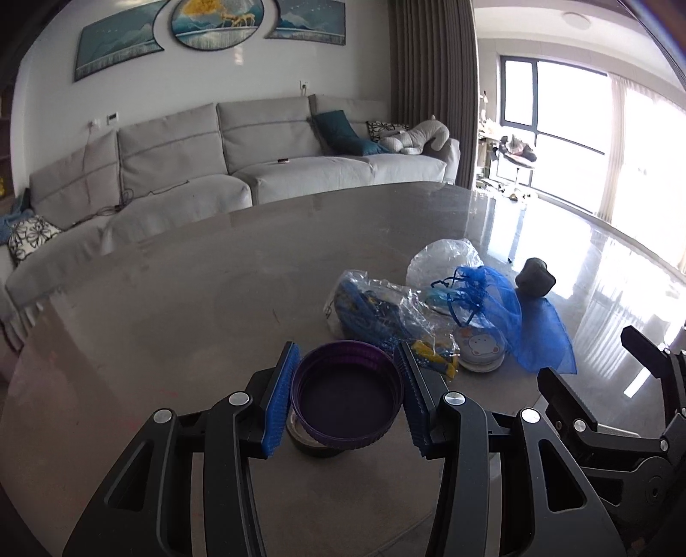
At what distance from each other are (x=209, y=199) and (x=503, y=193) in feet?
10.42

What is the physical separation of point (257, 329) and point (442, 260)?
21.9cm

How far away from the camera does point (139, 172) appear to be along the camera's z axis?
1165 mm

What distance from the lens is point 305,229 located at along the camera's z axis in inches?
19.07

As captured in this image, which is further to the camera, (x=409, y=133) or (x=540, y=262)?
(x=409, y=133)

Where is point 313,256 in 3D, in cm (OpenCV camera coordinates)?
(-4.7, -4.6, 39.1)

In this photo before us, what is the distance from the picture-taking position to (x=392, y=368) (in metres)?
0.11

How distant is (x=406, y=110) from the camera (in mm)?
2180

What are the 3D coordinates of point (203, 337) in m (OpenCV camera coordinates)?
(-0.148, 0.053, 0.245)

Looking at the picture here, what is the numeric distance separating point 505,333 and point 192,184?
1360 millimetres

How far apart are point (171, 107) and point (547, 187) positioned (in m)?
4.43

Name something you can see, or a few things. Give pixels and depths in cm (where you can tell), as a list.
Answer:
- grey sofa [240, 167]
- blue mesh drawstring bag [506, 319]
- crumpled clear bag [441, 263]
- grey table [171, 308]: 28.4 cm
- purple lid [348, 396]: 10.8 cm

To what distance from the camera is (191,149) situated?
52.36 inches

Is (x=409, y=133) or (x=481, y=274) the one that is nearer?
(x=481, y=274)

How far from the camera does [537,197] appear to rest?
9.234 feet

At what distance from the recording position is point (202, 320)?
267 mm

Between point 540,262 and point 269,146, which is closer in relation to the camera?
point 540,262

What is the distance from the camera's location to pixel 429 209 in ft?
1.95
